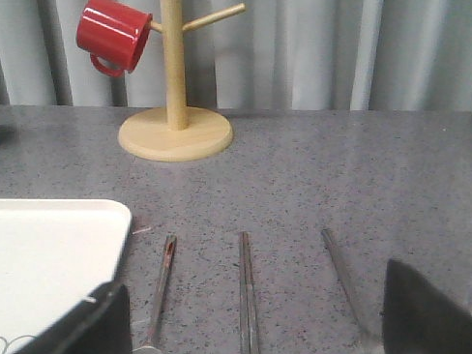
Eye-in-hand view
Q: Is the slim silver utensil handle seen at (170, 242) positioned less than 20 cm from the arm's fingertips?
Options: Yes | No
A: No
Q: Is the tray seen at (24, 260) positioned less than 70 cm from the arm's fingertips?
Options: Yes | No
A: Yes
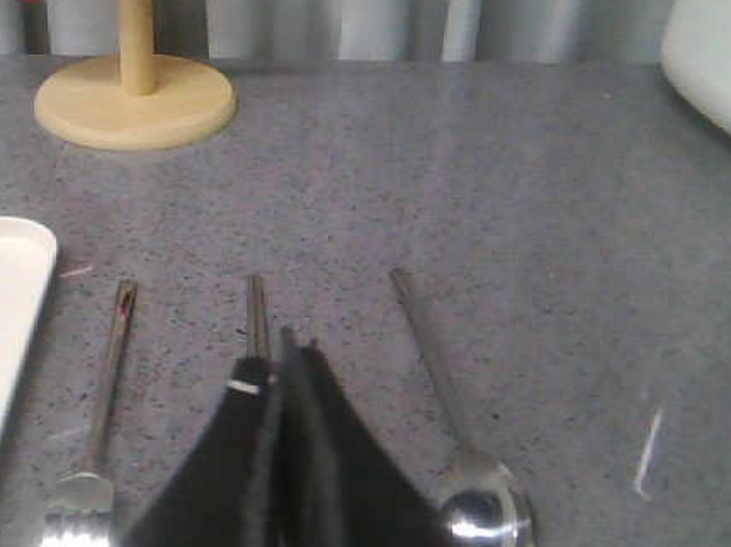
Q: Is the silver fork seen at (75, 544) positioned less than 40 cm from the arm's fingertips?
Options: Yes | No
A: Yes
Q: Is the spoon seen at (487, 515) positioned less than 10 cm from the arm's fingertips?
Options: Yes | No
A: No
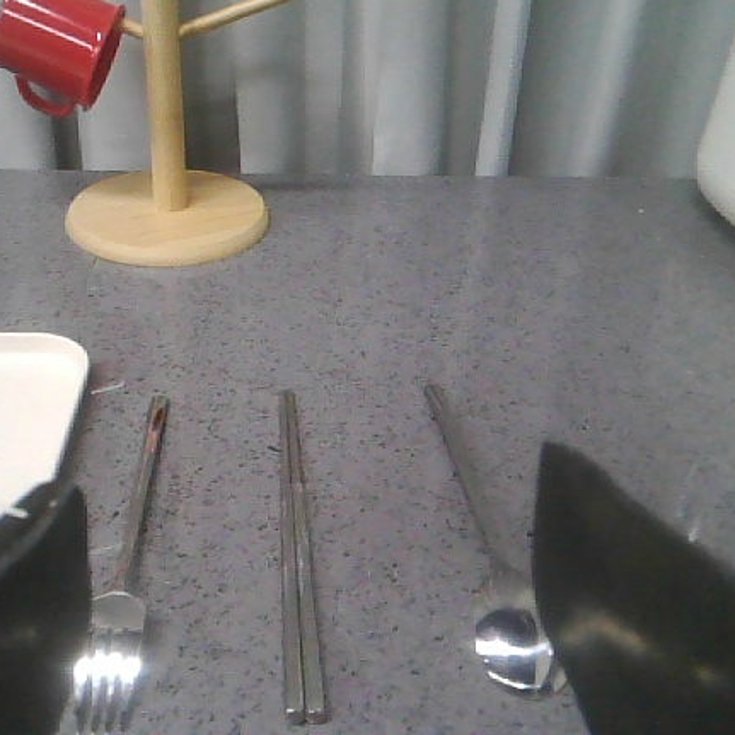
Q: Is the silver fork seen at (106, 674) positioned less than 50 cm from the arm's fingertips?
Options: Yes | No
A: Yes
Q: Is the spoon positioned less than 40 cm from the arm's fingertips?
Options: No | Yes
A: Yes
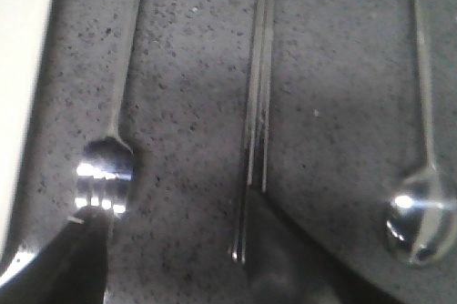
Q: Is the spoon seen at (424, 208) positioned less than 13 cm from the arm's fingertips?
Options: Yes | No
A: No
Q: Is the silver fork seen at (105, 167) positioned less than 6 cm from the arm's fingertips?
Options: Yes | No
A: No
